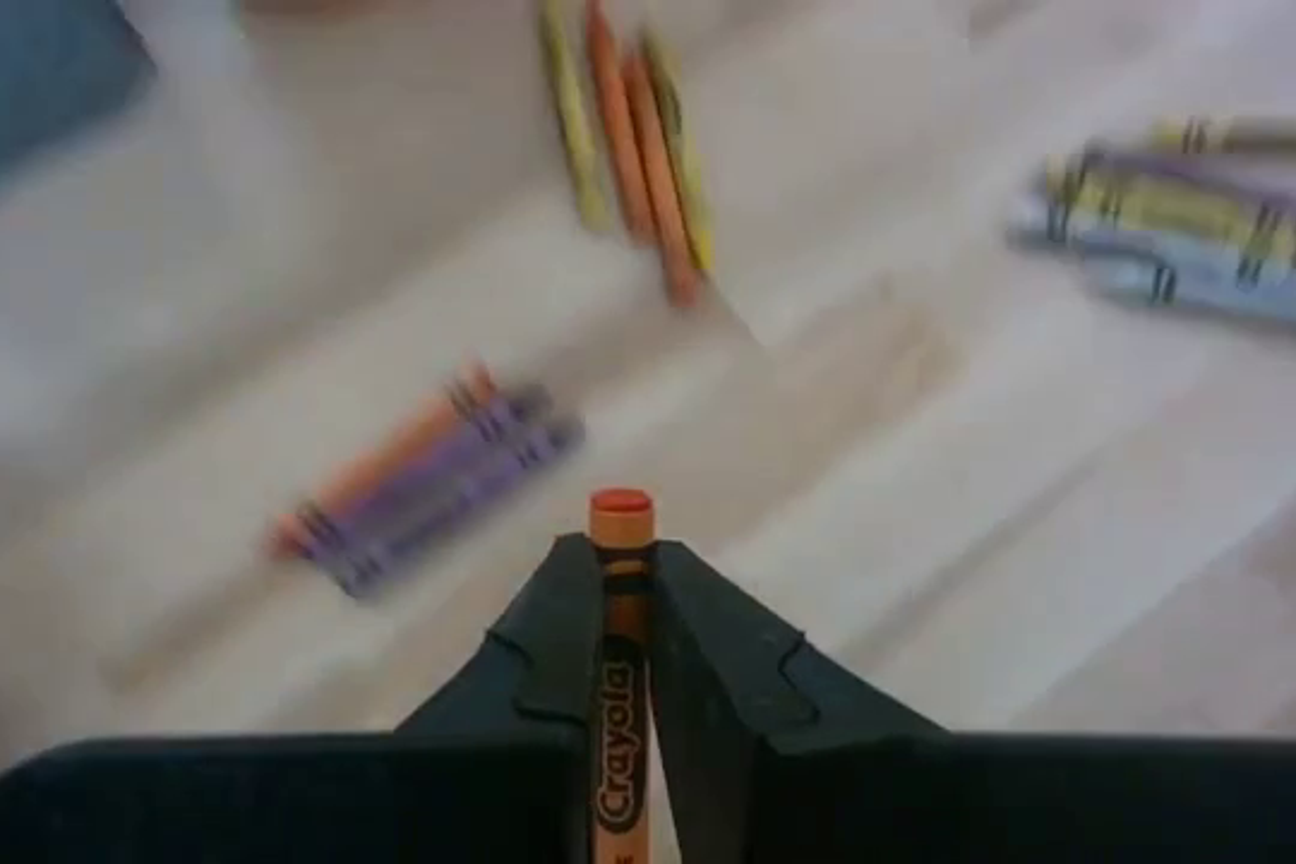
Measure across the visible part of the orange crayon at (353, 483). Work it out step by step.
Actual size ≈ 8.9 cm
Edge pixels: (272, 549), (490, 375)
Size in the image = √((490 − 272)² + (549 − 375)²) = 279 px
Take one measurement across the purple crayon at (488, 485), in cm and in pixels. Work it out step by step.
Actual size ≈ 9.2 cm
Edge pixels: (332, 575), (582, 432)
Size in the image = √((582 − 332)² + (575 − 432)²) = 288 px
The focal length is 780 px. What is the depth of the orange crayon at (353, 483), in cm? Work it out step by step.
Distance = focal length × actual size / size in the image = 780 × 8.9 / 279 = 24.9 cm
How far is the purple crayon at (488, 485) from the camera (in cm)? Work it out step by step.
Distance = focal length × actual size / size in the image = 780 × 9.2 / 288 = 24.9 cm
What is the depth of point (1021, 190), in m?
0.263
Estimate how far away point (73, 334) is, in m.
0.262
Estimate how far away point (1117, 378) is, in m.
0.252
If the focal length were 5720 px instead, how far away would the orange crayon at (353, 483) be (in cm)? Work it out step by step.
Distance = focal length × actual size / size in the image = 5720 × 8.9 / 279 = 182.5 cm
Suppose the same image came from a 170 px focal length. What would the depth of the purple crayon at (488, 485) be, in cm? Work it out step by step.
Distance = focal length × actual size / size in the image = 170 × 9.2 / 288 = 5.4 cm
